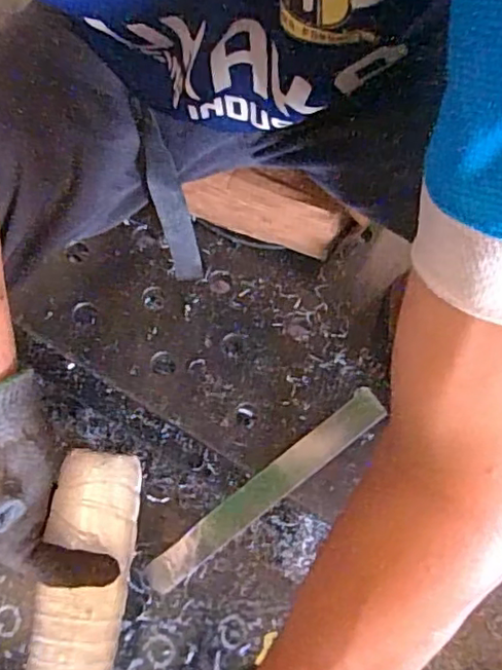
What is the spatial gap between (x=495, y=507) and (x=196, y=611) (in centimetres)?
43.8

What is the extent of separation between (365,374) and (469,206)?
0.488 metres

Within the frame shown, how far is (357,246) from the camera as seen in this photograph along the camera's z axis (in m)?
0.686

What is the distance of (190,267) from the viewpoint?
1.831 ft

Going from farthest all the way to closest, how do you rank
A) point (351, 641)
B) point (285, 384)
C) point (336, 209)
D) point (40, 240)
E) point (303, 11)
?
point (285, 384) → point (336, 209) → point (40, 240) → point (351, 641) → point (303, 11)

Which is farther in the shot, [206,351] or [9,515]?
[206,351]

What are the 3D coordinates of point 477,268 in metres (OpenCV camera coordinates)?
(0.064, -0.019, 0.178)

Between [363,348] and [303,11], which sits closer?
[303,11]

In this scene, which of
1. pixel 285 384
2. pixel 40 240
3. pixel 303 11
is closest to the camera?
pixel 303 11

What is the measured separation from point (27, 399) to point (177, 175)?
20.7 cm

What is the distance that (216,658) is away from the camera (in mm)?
572

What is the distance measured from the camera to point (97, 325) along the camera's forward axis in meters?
0.644

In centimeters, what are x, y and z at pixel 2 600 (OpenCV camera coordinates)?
(-23.2, 24.7, 57.4)

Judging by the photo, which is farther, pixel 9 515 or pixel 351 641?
pixel 9 515

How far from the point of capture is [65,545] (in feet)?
1.559

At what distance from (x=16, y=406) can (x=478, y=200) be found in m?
0.364

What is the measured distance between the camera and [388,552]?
0.243 metres

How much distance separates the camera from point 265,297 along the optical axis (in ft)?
2.211

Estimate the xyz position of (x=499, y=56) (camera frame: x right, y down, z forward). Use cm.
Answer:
(6.1, -6.9, 15.3)

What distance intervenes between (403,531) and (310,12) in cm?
19.6

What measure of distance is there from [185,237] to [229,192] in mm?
86

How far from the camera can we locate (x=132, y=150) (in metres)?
0.476

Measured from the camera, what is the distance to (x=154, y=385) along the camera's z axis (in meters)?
0.634
